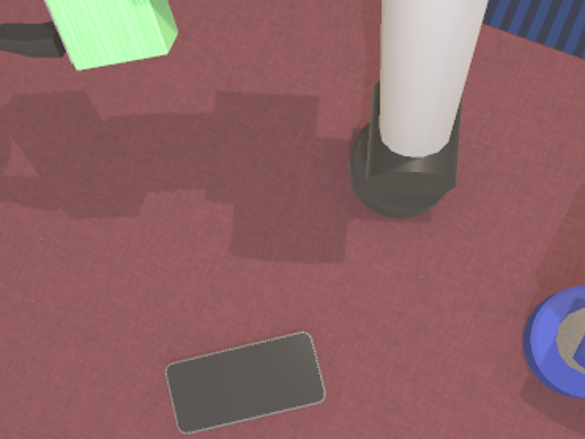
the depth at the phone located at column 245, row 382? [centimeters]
80.4 cm

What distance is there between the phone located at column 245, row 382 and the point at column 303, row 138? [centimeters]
24.9 cm

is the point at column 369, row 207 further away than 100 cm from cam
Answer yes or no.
no

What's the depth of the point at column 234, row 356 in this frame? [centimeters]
80.9 cm

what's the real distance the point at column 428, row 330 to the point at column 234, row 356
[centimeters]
18.6 cm

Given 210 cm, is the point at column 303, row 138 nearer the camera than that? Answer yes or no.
yes

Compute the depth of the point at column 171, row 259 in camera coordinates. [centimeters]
83.7 cm

